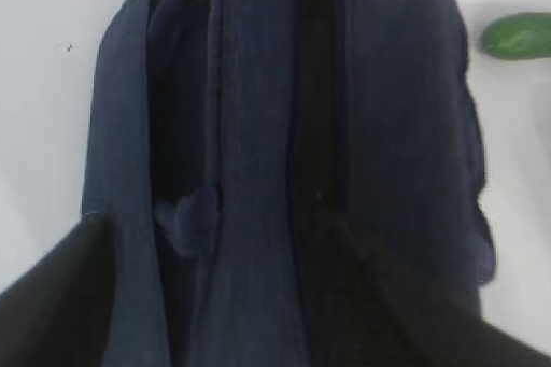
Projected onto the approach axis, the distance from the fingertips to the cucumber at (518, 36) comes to thirty-three centimetres.
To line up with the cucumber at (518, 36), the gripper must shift right.
